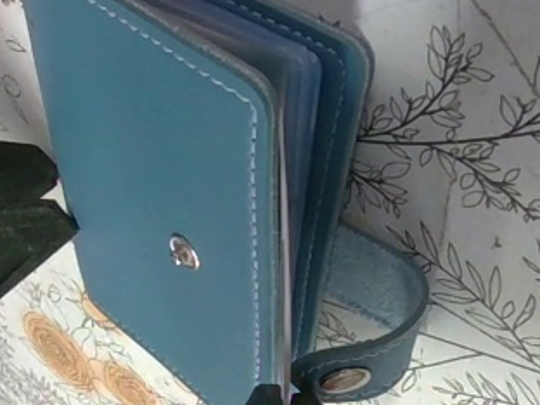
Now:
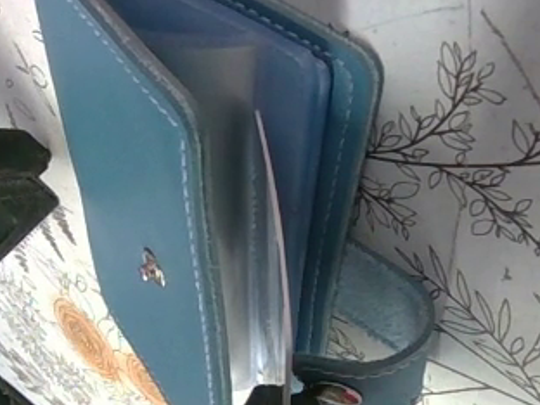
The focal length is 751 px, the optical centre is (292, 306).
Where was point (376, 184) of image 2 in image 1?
[367, 166]
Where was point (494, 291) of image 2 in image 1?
[484, 260]
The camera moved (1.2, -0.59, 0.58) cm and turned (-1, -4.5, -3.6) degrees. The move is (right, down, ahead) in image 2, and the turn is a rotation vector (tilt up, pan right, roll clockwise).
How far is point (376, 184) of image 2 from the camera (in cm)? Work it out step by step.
Same point in image 1: (367, 166)
Lens distortion: small
With the camera's turn undone = (367, 166) rotated by (1, 4.5, 3.6) degrees = (437, 158)
Shift in x = 437 - 376 = 61 px
Pixels from centre = 437 - 292 = 145 px
Depth = (focal length · move right - pixels from centre · move ahead) / shift = (751 · 1.2 - 145 · 0.58) / 61 = (901.2 - 84.1) / 61 = 817.1 / 61 = 13.4 cm
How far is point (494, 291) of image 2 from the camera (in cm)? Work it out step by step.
Same point in image 1: (484, 260)
Lens distortion: small
With the camera's turn undone = (484, 260) rotated by (1, 4.5, 3.6) degrees = (551, 260)
Shift in x = 551 - 494 = 57 px
Pixels from centre = 551 - 292 = 259 px
Depth = (focal length · move right - pixels from centre · move ahead) / shift = (751 · 1.2 - 259 · 0.58) / 57 = (901.2 - 150.22) / 57 = 750.98 / 57 = 13.2 cm
